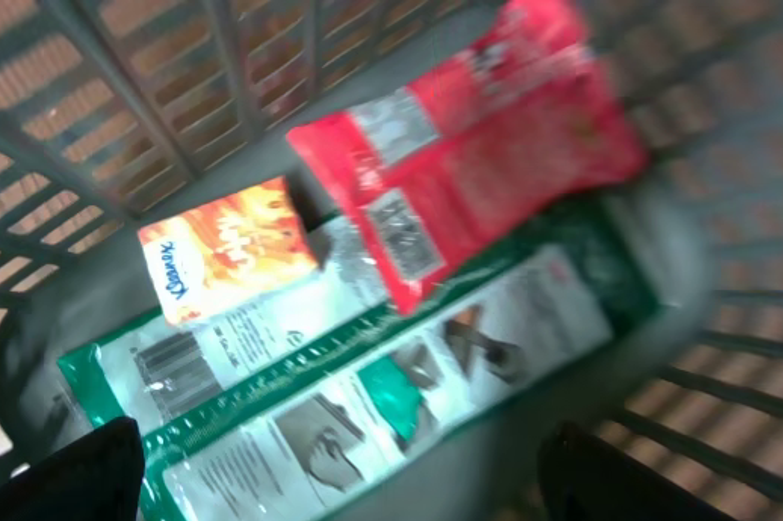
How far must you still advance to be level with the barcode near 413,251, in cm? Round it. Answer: 15 centimeters
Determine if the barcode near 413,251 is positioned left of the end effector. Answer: no
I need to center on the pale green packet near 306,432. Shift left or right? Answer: left
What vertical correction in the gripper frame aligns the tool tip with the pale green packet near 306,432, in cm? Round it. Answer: down 11 centimeters
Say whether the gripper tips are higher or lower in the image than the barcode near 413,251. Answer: lower
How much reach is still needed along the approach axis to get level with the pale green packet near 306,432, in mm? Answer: 117 millimeters
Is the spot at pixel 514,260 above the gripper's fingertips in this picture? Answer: yes
